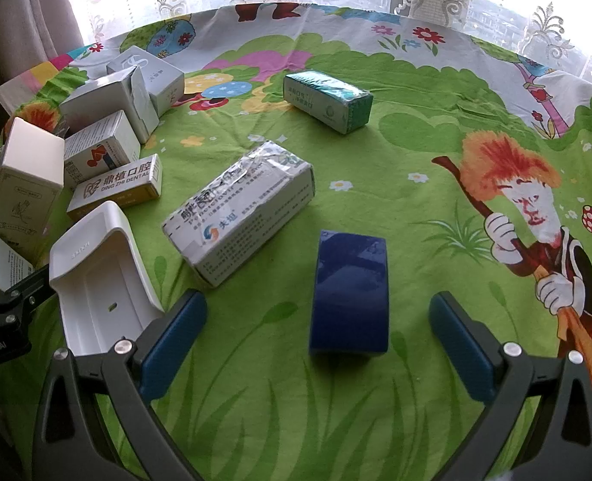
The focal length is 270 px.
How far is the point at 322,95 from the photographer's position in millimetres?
166

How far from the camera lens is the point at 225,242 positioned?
109 millimetres

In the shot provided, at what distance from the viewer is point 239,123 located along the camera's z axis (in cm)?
19.6

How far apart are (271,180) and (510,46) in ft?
1.456

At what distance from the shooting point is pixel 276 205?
12.2cm

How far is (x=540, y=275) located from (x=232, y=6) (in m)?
0.487

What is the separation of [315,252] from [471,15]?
1.323 feet

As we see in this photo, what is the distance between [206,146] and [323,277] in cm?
14.4

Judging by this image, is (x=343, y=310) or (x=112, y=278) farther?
(x=112, y=278)

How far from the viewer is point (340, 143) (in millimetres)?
173

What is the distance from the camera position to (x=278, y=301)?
0.118 meters

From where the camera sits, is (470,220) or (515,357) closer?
(515,357)

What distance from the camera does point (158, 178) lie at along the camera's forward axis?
0.160m

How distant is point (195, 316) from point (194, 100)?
8.79 inches

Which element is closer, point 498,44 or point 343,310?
point 343,310

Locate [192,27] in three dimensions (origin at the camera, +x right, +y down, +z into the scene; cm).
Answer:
(-17.8, -33.5, 29.9)

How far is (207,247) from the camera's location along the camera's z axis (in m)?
0.106

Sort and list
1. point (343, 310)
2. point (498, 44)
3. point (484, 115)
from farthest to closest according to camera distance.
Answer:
point (498, 44), point (484, 115), point (343, 310)

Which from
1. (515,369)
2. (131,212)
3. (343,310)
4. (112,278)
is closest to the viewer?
(515,369)

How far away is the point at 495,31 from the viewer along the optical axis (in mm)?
211

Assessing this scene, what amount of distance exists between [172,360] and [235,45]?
1.224 feet

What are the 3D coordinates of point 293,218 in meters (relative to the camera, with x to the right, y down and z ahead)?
(-0.001, -0.012, 0.141)

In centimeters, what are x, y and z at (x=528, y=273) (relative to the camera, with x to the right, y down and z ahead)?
(13.4, 2.4, 10.9)
